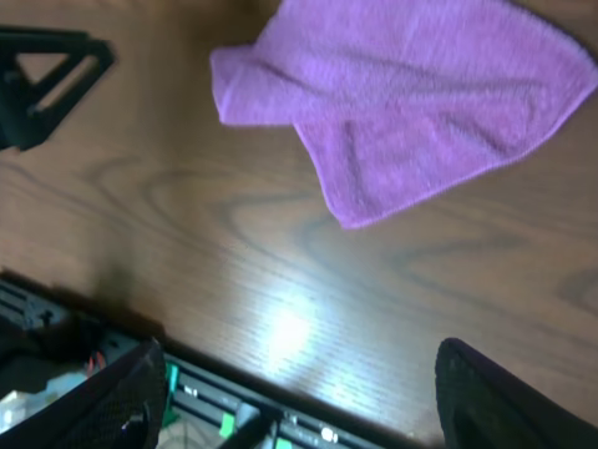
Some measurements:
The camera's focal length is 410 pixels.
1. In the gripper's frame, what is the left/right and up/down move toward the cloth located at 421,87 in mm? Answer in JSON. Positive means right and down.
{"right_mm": 110, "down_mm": -31}
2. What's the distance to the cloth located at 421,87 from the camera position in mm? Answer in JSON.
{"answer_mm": 359}
